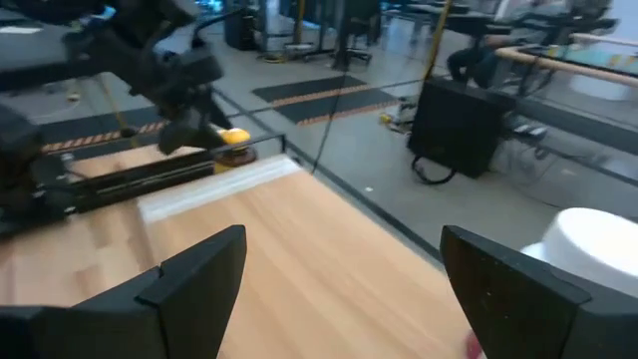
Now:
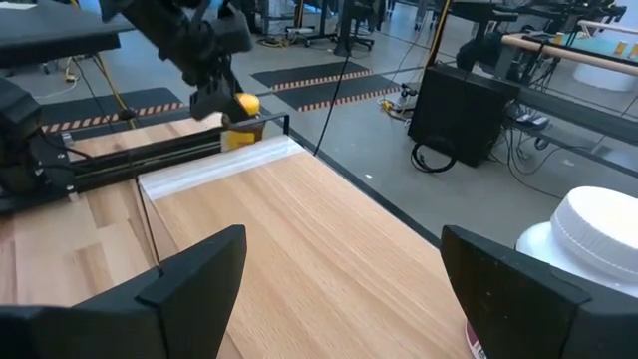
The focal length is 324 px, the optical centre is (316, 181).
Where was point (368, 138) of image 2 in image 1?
[367, 151]
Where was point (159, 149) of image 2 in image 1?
[158, 168]
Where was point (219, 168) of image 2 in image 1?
[217, 189]
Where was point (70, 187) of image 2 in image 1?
[69, 209]
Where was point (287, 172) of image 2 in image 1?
[284, 191]
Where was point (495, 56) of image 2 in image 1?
[491, 68]
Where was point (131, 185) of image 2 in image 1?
[130, 206]
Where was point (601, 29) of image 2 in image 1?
[595, 41]
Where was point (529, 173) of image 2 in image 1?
[529, 183]
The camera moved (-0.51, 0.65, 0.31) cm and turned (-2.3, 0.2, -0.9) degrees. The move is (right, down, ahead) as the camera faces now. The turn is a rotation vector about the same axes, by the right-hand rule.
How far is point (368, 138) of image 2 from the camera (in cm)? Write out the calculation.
Same point in image 1: (367, 151)
Lens distortion: small
With the camera's turn undone = (367, 151) rotated by (2.3, -0.2, 0.9) degrees = (367, 139)
Disparity in x = 367 - 368 = -1 px, too small to triangulate
Estimated depth ≈ 268.2 cm
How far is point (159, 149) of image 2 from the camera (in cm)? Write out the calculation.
Same point in image 1: (158, 168)
Lens distortion: small
With the camera's turn undone = (158, 168) rotated by (2.3, -0.2, 0.9) degrees = (157, 152)
Disparity in y = 152 - 149 = 3 px, too small to triangulate
Estimated depth ≈ 63.1 cm
